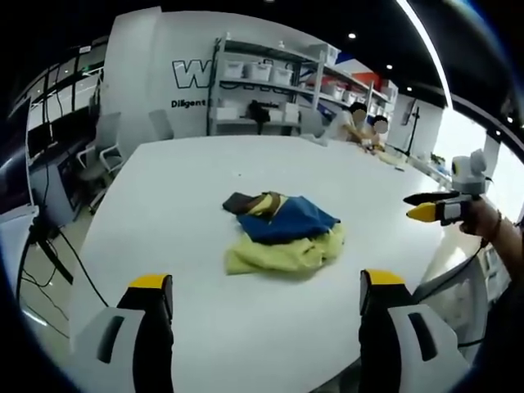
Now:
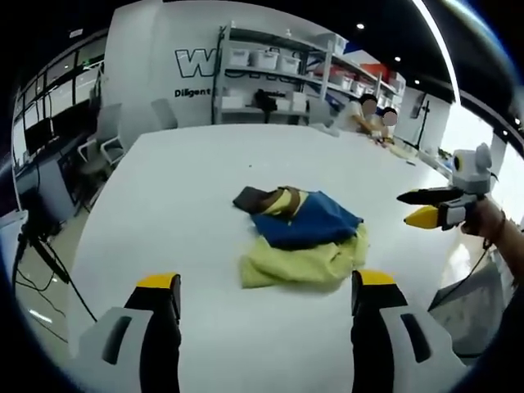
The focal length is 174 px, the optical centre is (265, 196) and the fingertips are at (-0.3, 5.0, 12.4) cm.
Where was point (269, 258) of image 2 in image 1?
[251, 251]
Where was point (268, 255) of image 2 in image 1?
[250, 248]
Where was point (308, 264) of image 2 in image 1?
[285, 256]
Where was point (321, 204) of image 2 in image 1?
[299, 206]
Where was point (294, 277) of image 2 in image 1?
[272, 266]
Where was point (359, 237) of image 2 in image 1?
[332, 234]
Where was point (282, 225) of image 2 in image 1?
[263, 224]
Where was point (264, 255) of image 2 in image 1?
[246, 248]
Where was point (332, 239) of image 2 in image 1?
[307, 235]
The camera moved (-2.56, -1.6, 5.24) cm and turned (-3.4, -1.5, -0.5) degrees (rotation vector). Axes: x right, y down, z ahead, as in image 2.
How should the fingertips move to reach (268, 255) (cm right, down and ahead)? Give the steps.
In image 1: (250, 248)
Lens distortion: small
With the camera's turn undone = (250, 248) rotated by (3.4, 1.5, 0.5) degrees = (254, 237)
Shift in y = 237 - 255 = -18 px
Pixels from centre = 237 - 196 = 41 px
Depth = (focal length * move down - pixels from centre * move ahead) / shift = (174 * (-1.6) - 41 * 5.24) / (-18) = (-278.4 - 214.84) / (-18) = -493.24 / (-18) = 27.4 cm
Right of the camera: about 0.5 cm
Down from the camera: about 9.6 cm
Offset = (right, down, depth) - fingertips = (0.5, 9.6, 27.4) - (-0.3, 5.0, 12.4) = (0.8, 4.6, 15.0) cm
Between the fingers? no
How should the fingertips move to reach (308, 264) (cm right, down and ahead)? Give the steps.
In image 1: (285, 256)
Lens distortion: too large to triangulate
Estimated depth: about 25.1 cm
Right of the camera: about 6.6 cm
Down from the camera: about 10.7 cm
Offset = (right, down, depth) - fingertips = (6.6, 10.7, 25.1) - (-0.3, 5.0, 12.4) = (6.9, 5.7, 12.7) cm
Between the fingers? no
